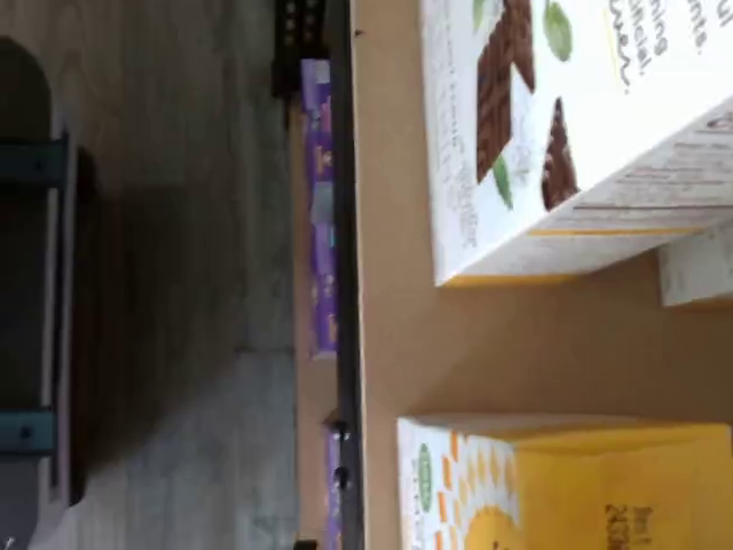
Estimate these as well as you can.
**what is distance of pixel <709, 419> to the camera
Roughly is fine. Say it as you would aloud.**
Twenty-eight centimetres.

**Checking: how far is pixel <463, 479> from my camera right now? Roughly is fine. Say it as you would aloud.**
Sixteen centimetres.

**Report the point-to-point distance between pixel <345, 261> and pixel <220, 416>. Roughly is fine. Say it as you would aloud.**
Seventy centimetres.

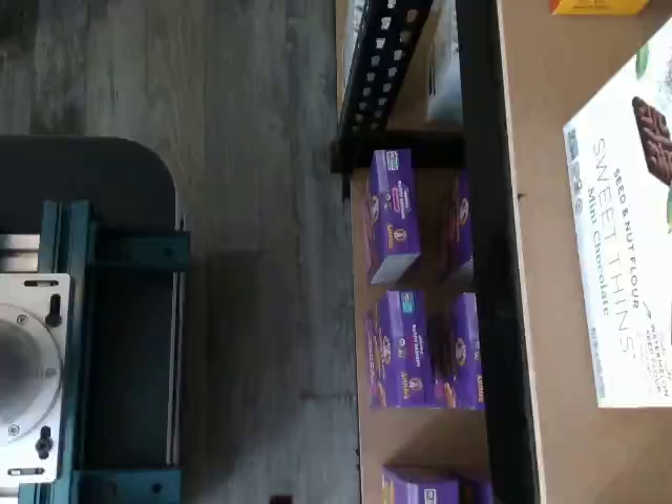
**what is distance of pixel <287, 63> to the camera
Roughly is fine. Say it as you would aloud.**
Seventy centimetres.

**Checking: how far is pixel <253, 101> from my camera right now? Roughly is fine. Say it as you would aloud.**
Sixty-nine centimetres.

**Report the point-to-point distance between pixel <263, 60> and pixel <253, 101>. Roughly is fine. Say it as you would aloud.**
Five centimetres.

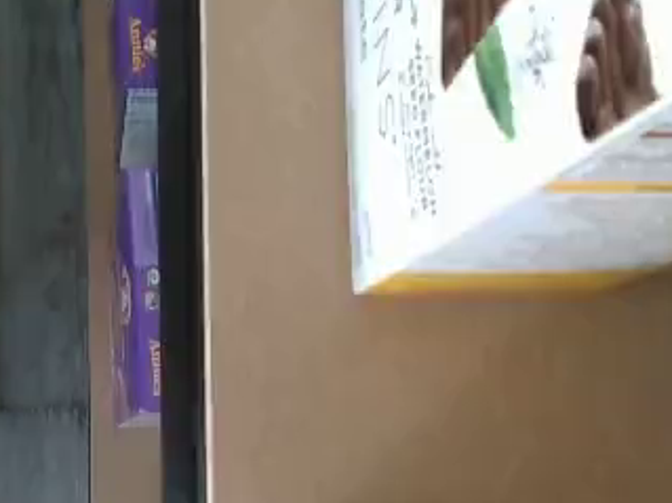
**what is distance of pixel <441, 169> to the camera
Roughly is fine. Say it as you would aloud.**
Twenty centimetres.

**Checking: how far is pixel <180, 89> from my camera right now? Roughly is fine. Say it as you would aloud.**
Twenty-nine centimetres.

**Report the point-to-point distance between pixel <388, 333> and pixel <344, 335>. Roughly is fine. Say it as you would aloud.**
One centimetre.

